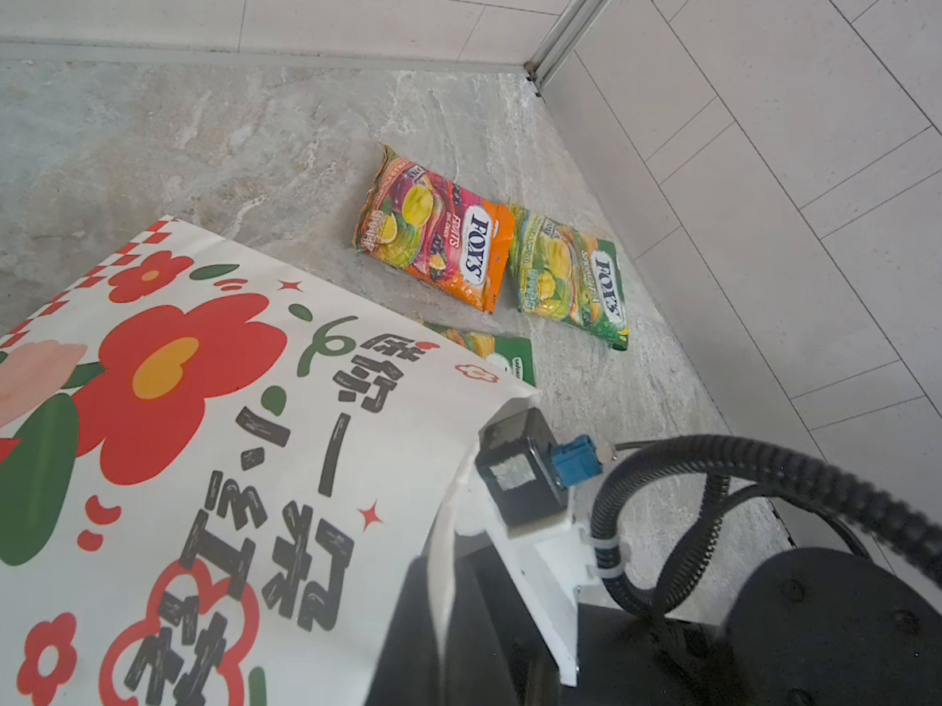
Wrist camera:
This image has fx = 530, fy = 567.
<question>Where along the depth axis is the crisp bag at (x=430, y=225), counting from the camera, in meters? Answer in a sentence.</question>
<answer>In this image, the depth of the crisp bag at (x=430, y=225) is roughly 0.568 meters.</answer>
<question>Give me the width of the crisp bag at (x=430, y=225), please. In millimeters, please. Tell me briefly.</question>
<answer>The crisp bag at (x=430, y=225) has a width of 169 millimeters.</answer>
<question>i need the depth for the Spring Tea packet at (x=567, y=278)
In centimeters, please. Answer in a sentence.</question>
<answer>The estimated depth of the Spring Tea packet at (x=567, y=278) from the camera is 63.1 centimeters.</answer>
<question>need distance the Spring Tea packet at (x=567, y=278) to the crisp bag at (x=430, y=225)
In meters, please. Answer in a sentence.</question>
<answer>Taking depth into account, the Spring Tea packet at (x=567, y=278) and the crisp bag at (x=430, y=225) are 0.183 meters apart.</answer>
